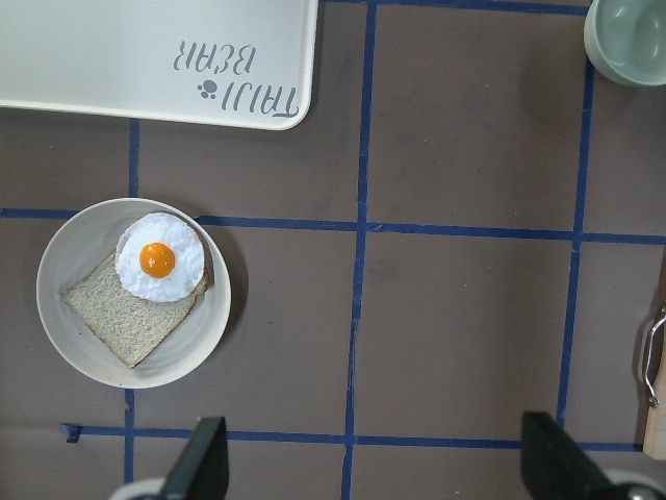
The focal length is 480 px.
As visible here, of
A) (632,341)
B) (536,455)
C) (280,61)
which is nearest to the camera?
(536,455)

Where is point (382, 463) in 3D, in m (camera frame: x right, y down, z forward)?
(0.053, 0.240, 0.545)

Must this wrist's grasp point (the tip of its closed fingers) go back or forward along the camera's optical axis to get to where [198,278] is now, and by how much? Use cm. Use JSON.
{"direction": "forward", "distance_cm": 34.0}

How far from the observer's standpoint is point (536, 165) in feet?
1.71

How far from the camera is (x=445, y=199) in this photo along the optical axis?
52.3cm

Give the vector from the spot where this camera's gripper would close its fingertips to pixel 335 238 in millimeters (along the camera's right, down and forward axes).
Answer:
(-11, -71, 364)

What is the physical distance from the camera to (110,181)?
0.52 meters

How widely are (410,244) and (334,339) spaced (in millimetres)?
133

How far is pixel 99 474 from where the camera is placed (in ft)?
1.77

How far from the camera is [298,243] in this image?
0.52 meters

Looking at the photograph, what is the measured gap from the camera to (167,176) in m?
0.52

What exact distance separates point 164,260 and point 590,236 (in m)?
0.45

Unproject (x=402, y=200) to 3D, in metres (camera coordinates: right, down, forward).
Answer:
(0.072, -0.053, 0.522)

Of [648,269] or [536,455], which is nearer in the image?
[536,455]

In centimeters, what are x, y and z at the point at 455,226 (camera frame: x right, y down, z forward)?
(13.0, -2.5, 52.6)

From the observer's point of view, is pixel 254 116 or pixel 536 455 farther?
pixel 254 116

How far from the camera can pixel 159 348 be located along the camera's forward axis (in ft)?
1.73

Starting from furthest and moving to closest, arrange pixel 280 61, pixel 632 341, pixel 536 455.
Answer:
1. pixel 632 341
2. pixel 280 61
3. pixel 536 455

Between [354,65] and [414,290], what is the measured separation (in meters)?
0.25

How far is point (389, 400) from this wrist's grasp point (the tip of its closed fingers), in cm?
39.8

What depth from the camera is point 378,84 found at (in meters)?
0.51

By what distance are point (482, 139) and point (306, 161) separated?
0.19 metres

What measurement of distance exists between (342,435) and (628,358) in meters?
0.33

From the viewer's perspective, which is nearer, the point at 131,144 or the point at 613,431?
the point at 131,144

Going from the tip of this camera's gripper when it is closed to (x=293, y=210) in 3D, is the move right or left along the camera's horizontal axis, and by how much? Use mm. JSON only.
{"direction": "left", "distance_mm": 56}

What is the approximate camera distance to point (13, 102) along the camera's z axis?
1.641 ft

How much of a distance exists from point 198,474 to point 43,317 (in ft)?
1.53
